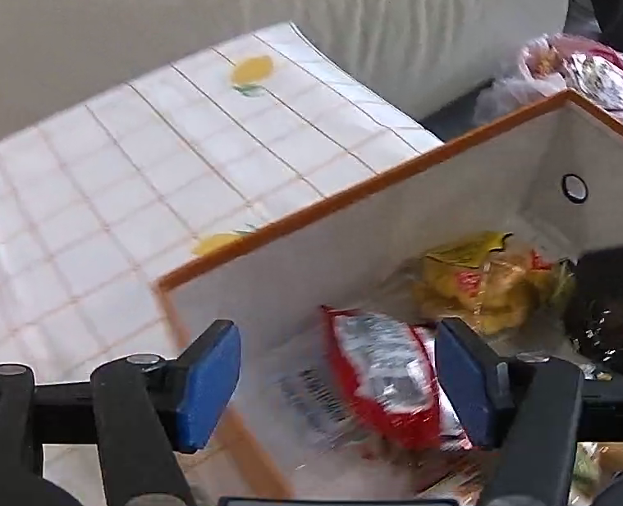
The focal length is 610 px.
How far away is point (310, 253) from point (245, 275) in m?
0.039

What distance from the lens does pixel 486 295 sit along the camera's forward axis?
0.343m

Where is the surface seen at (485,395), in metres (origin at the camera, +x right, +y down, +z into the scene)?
(0.029, 0.025, 0.100)

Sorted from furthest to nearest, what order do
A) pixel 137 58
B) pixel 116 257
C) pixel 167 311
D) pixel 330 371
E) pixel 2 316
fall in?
pixel 137 58
pixel 116 257
pixel 2 316
pixel 330 371
pixel 167 311

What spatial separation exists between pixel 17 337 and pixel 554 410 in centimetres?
37.0

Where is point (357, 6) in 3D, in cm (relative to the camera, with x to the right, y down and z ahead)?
(5.7, -31.2, 73.0)

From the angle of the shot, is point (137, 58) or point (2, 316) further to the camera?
point (137, 58)

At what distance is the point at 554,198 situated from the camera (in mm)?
421

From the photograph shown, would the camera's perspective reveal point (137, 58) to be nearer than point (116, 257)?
No

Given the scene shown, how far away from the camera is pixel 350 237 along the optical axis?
328 millimetres

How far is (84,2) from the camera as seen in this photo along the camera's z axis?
0.639m

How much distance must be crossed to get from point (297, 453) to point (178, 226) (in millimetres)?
191

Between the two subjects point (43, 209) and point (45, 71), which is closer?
point (43, 209)

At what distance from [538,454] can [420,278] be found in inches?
12.32

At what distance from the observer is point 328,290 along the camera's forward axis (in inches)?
13.90

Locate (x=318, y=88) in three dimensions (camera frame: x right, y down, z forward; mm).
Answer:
(6, -150, 548)

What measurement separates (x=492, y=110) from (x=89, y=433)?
35.36 inches

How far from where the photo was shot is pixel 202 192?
1.509 ft

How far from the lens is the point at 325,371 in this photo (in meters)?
0.347

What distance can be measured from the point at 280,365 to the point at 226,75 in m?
0.314

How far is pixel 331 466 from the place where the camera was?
1.059 ft

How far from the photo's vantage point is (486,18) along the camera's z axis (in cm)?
86.1

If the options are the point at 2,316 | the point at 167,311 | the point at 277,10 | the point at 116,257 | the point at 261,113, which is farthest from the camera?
the point at 277,10
